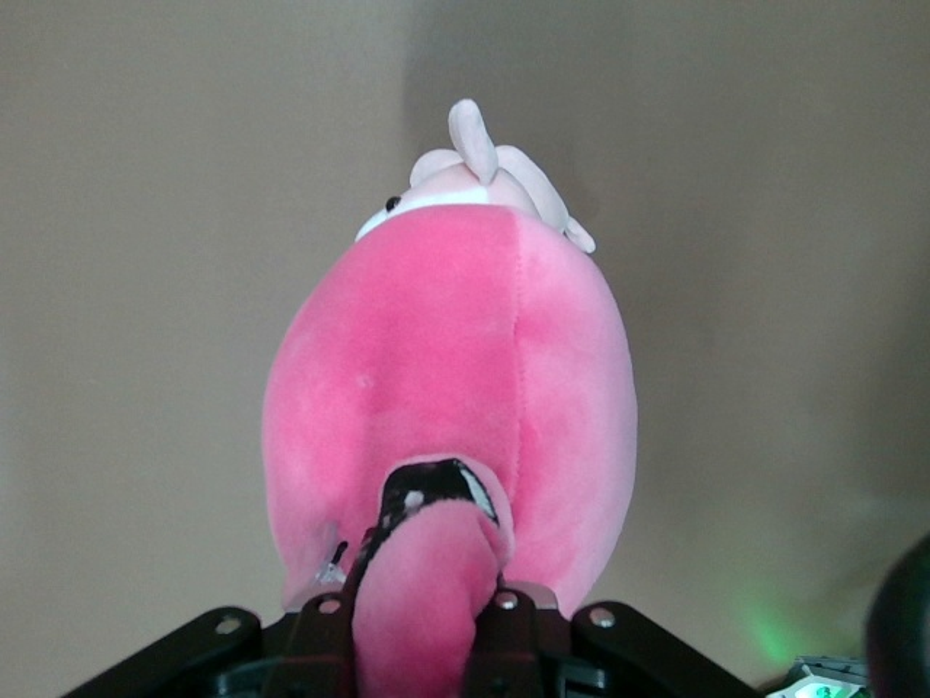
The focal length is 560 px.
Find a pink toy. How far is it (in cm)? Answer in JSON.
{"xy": [459, 342], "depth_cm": 18.7}
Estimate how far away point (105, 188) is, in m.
0.426
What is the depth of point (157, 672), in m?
0.095
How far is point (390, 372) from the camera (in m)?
0.180
